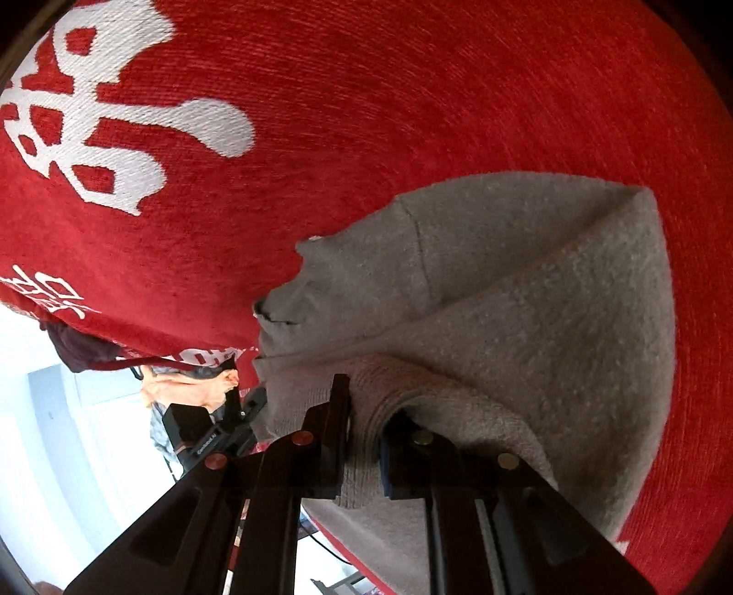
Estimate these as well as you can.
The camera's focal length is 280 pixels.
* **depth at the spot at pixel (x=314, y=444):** 8.2 cm
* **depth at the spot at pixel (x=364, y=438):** 9.2 cm
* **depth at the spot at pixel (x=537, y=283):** 8.8 cm
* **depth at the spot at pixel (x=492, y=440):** 8.3 cm
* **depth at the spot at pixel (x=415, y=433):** 8.8 cm
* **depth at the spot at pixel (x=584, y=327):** 7.5 cm
